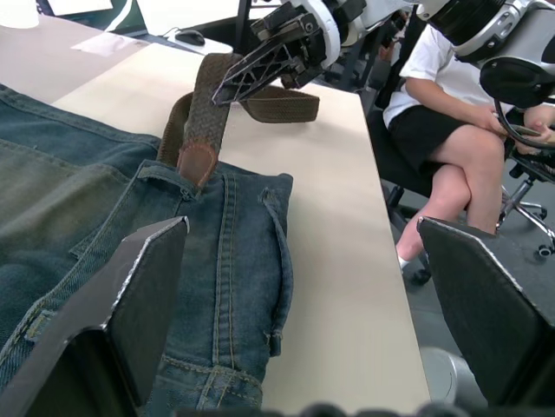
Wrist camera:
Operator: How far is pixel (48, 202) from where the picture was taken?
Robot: Roughly 261 mm.
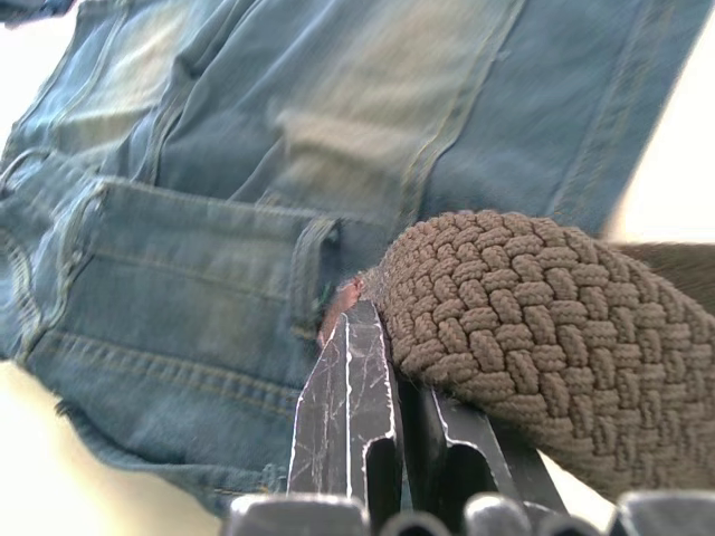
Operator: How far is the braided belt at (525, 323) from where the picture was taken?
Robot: Roughly 65 mm.
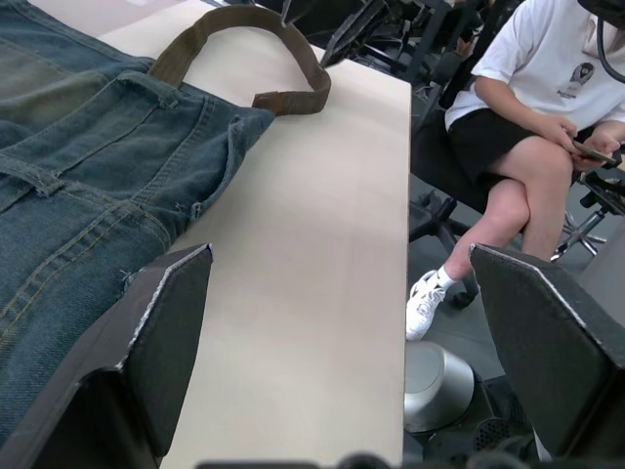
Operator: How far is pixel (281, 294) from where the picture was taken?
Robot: Roughly 264 mm.
